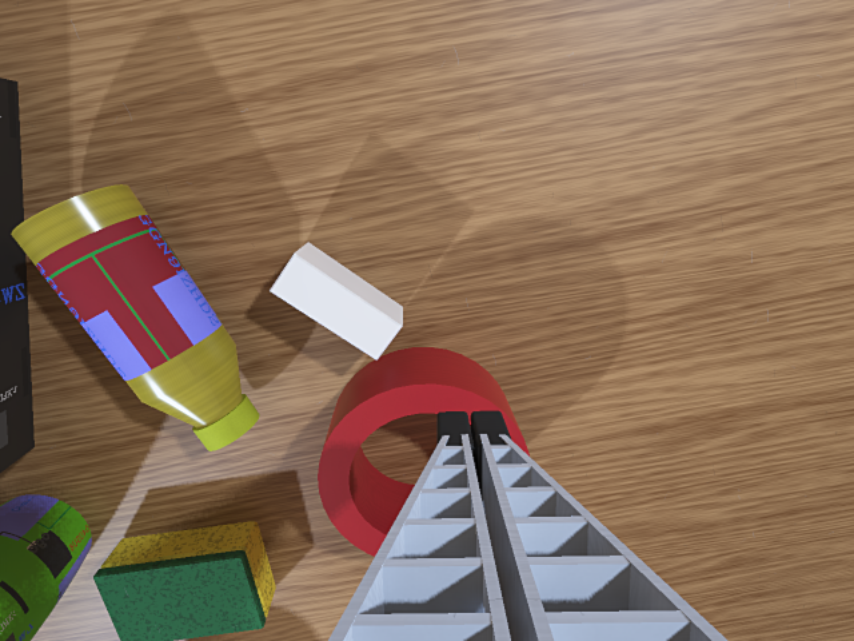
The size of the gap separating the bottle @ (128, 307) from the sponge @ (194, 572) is 0.070 meters.
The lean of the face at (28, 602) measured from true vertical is 2 degrees.
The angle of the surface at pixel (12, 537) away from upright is 5 degrees.
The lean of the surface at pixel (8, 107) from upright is 0 degrees.
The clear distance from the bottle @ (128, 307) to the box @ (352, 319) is 0.035 meters.
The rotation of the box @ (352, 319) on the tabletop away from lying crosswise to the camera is 36 degrees.
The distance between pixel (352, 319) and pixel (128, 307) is 0.095 meters.
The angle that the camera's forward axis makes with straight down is 18 degrees.
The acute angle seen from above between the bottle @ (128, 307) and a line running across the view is 63 degrees.
